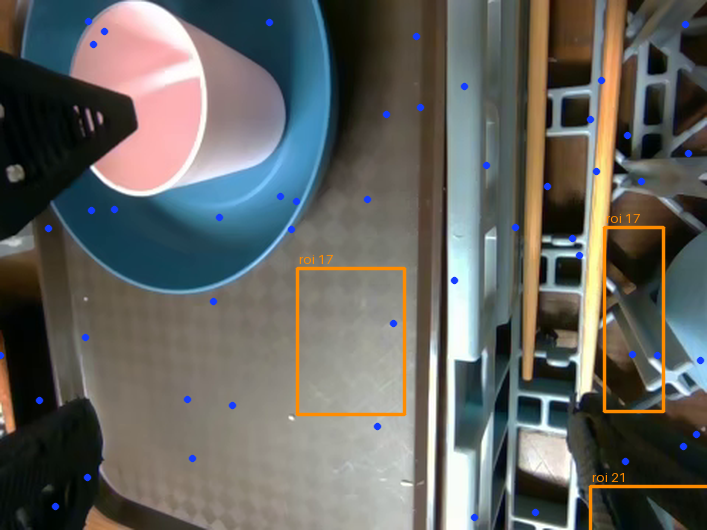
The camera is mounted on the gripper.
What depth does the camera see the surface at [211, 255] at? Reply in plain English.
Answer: Approximately 27.3 cm.
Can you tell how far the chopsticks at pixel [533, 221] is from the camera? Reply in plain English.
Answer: It's 20.6 cm away.
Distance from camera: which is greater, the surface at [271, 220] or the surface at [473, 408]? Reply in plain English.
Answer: The surface at [271, 220], by depth.
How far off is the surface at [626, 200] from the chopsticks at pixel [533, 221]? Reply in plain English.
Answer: Roughly 4.3 cm.
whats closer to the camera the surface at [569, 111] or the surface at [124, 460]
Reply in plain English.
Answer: The surface at [569, 111] is closer to the camera.
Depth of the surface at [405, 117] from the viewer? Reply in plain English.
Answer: Roughly 23.7 cm from the viewpoint.
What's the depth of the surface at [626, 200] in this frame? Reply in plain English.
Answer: Somewhere near 21.2 cm.
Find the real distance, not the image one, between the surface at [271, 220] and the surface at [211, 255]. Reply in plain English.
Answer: It's about 4.5 cm.
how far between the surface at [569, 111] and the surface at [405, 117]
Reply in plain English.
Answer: About 7.3 cm, straight-line.
